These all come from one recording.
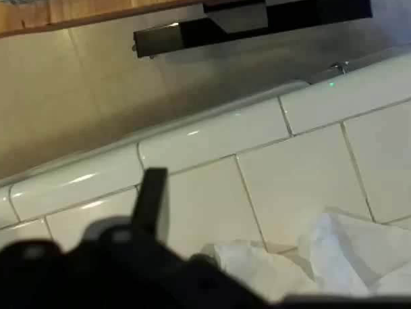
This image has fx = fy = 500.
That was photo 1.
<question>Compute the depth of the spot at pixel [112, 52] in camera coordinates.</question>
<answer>58.1 inches</answer>
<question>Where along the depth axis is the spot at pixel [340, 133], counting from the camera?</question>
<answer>19.4 inches</answer>
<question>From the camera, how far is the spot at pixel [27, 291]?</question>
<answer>3.8 inches</answer>
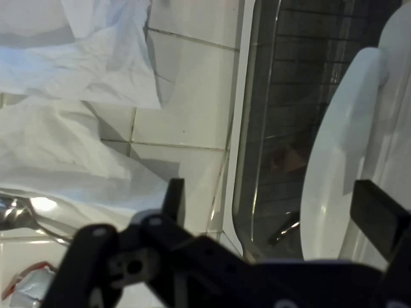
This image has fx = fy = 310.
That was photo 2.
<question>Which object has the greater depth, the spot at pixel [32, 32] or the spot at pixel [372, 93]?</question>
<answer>the spot at pixel [32, 32]</answer>
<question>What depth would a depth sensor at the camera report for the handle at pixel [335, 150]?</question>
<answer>6.1 inches</answer>
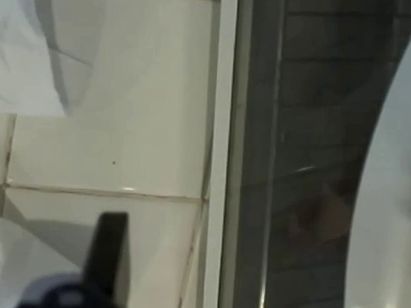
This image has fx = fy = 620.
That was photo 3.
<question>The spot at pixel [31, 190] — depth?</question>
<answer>12.5 inches</answer>
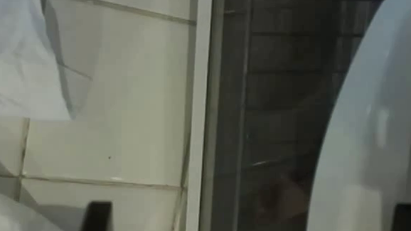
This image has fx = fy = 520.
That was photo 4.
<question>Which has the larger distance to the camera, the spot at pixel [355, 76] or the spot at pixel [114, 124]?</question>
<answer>the spot at pixel [114, 124]</answer>
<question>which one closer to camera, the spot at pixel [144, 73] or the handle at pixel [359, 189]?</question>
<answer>the handle at pixel [359, 189]</answer>
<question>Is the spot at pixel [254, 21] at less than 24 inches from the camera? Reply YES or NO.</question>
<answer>YES</answer>
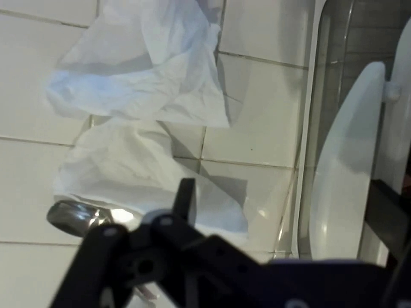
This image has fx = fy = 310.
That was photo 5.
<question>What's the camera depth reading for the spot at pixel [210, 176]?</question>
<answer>13.6 inches</answer>
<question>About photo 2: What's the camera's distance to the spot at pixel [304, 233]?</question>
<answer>7.2 inches</answer>
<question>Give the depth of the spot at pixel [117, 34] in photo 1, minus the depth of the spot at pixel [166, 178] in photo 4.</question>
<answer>43.6 inches</answer>
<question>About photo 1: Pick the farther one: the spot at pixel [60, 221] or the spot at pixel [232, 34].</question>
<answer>the spot at pixel [232, 34]</answer>
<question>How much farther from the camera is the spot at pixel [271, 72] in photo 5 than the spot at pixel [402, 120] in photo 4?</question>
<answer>6.4 inches</answer>
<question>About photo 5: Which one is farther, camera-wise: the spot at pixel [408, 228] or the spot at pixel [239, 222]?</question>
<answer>the spot at pixel [239, 222]</answer>
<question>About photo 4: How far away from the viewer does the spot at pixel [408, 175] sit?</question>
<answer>6.4 inches</answer>
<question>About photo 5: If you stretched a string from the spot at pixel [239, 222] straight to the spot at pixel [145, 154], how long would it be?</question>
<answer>4.7 inches</answer>
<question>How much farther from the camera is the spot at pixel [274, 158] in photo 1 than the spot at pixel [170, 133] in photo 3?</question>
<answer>6.5 inches</answer>
